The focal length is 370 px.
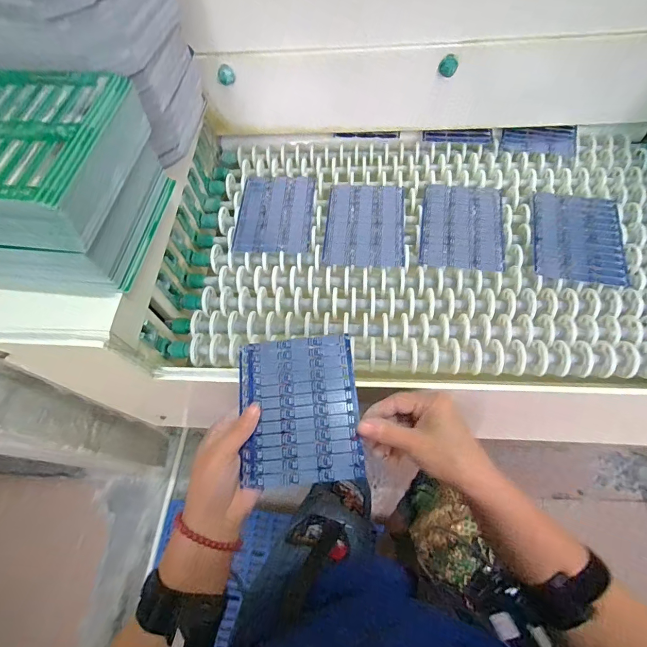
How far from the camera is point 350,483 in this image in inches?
29.18

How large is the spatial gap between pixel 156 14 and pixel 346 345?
0.385m

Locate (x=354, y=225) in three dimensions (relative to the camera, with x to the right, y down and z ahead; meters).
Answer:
(0.043, -0.138, 0.521)

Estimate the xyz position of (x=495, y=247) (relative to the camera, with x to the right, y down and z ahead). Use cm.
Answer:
(22.6, -10.1, 48.8)

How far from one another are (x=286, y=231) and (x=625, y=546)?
4.664ft

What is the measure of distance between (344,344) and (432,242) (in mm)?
207

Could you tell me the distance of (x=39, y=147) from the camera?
297 mm

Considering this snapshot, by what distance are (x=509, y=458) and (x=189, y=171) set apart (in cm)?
131.1

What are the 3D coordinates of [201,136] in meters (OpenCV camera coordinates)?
(-0.189, -0.290, 0.576)

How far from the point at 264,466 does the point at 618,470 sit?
136.4 centimetres

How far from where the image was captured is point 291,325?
1.530 feet

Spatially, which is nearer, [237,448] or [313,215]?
[237,448]

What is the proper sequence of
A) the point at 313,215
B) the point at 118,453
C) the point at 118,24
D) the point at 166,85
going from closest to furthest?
the point at 118,24 < the point at 166,85 < the point at 313,215 < the point at 118,453

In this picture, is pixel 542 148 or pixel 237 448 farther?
pixel 542 148

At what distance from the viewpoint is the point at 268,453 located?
14.16 inches

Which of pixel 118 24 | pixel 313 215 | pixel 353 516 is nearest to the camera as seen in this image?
pixel 118 24

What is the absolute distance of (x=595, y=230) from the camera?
19.40 inches

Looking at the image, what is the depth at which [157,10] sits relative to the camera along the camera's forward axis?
0.374 m

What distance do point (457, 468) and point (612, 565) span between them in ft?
4.188

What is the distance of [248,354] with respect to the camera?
399 mm

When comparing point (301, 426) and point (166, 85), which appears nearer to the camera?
point (301, 426)

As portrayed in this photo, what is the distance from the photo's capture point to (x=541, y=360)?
43.7 cm

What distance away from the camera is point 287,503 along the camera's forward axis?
737 millimetres
